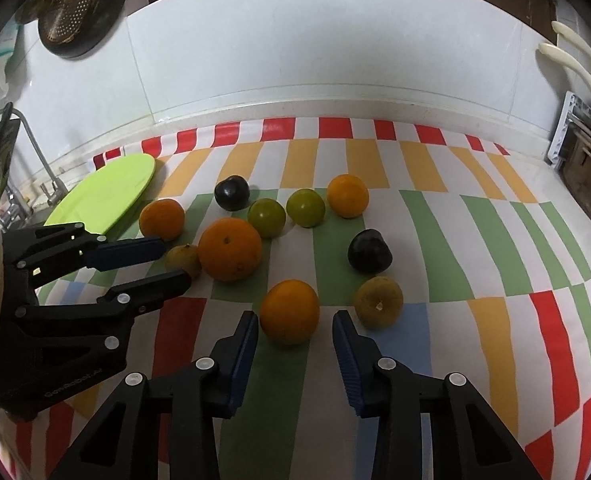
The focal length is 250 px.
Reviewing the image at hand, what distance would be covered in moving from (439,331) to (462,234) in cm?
9.2

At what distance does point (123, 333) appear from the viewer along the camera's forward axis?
3.44 inches

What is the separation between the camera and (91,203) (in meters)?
0.25

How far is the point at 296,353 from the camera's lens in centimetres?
12.3

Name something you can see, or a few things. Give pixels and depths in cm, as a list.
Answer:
- small orange (289,311): 10.7 cm
- big orange (231,249): 13.9 cm
- striped cloth (443,232): 17.2 cm

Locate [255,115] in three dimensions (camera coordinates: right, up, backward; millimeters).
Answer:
(-54, 173, -306)

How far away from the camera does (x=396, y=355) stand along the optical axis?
115 millimetres

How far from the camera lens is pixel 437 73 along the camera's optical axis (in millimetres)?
242

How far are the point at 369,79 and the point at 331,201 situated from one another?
0.22 m

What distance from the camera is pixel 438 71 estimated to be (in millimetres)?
240

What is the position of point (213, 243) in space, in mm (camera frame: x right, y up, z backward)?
(-49, -2, -141)

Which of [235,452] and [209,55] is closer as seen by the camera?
[235,452]

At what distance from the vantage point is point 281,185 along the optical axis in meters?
0.23

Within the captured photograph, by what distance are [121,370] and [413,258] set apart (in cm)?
18.3

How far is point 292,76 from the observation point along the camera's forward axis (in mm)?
277

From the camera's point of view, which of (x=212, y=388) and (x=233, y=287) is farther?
(x=233, y=287)

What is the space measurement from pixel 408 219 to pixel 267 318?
140 mm

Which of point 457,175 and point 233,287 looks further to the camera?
point 457,175
